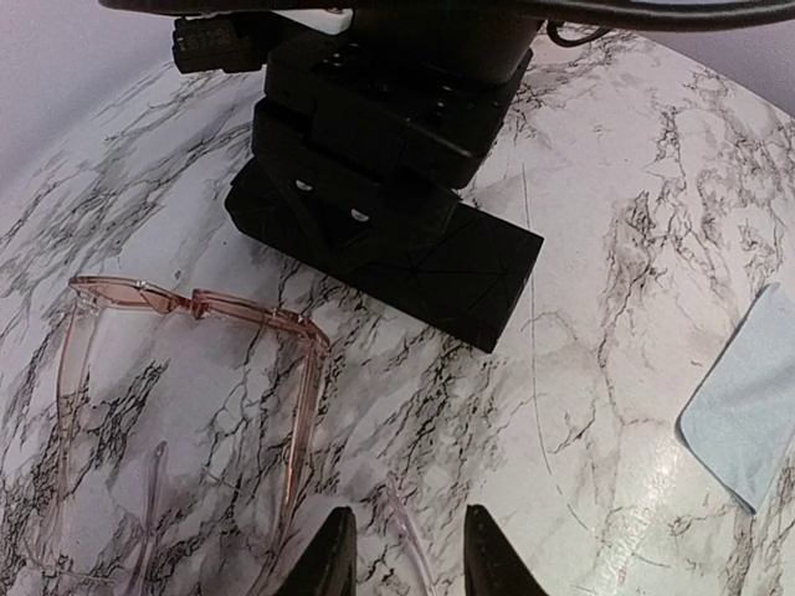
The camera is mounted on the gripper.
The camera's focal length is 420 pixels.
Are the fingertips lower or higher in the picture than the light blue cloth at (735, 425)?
In the picture, the fingertips appear lower than the light blue cloth at (735, 425).

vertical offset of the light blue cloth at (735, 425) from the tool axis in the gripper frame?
You'd move 37 millimeters down.

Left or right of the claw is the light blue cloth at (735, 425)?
The answer is right.

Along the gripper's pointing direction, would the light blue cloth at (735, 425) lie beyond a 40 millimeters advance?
Yes

